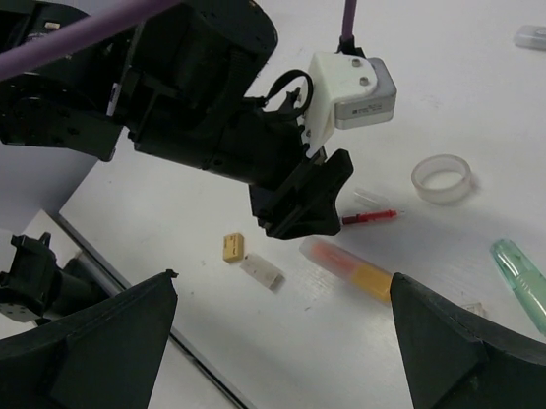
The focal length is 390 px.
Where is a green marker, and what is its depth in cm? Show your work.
Position in the image: (534, 287)
Opposite edges: (517, 297), (543, 276)
Apparent span = sqrt((543 - 517)^2 + (297 - 276)^2) = 33 px
Physical span: about 2.6 cm
Depth = focal length * physical span / apparent span = 390 * 2.6 / 33 = 30.7 cm
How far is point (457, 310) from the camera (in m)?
0.104
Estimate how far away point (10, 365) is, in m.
0.065
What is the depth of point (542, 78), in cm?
39.0
